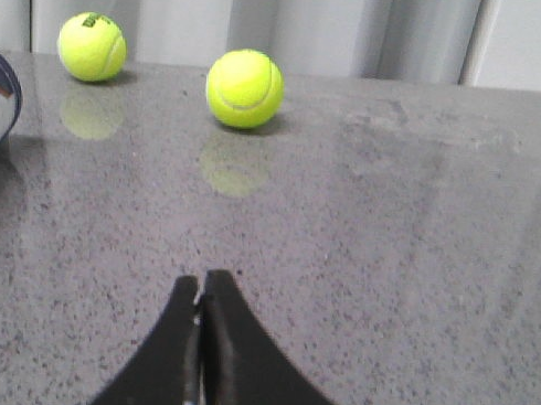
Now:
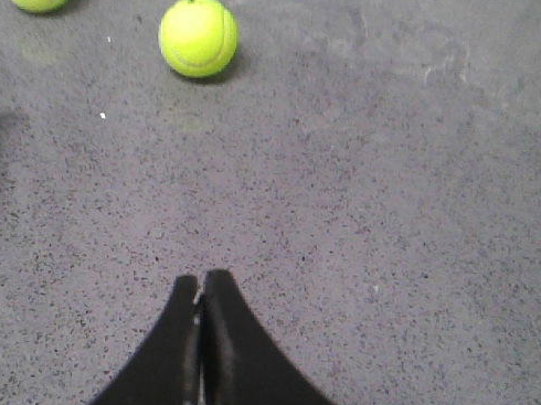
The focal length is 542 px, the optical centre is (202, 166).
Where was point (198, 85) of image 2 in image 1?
[242, 135]
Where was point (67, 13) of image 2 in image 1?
[116, 85]
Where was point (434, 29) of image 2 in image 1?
[477, 118]
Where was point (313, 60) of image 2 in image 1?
[357, 128]
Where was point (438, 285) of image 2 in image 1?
[536, 301]
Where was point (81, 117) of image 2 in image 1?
[122, 146]
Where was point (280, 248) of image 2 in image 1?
[341, 255]
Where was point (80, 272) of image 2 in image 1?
[110, 253]
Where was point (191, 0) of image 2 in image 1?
[239, 53]
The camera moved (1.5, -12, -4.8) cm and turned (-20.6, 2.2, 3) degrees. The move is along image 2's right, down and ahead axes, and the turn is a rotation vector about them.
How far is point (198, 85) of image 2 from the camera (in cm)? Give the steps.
In image 1: (242, 135)
Lens distortion: small
Without the rotation = (242, 135) rotated by (20.6, -2.2, -3) degrees = (216, -75)
Shift in y = -75 − 85 = -160 px
Pixels from centre = -75 − 166 = -241 px
Depth = (focal length × move down − pixels from centre × move ahead) / shift = (542 × (-12) − (-241) × (-4.8)) / (-160) = (-6504 − 1156.8) / (-160) = -7660.8 / (-160) = 47.9 cm
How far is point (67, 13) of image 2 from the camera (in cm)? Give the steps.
In image 1: (116, 85)
Lens distortion: small
Without the rotation = (116, 85) rotated by (20.6, -2.2, -3) degrees = (71, -131)
Shift in y = -131 − 13 = -144 px
Pixels from centre = -131 − 166 = -297 px
Depth = (focal length × move down − pixels from centre × move ahead) / shift = (542 × (-12) − (-297) × (-4.8)) / (-144) = (-6504 − 1425.6) / (-144) = -7929.6 / (-144) = 55.1 cm
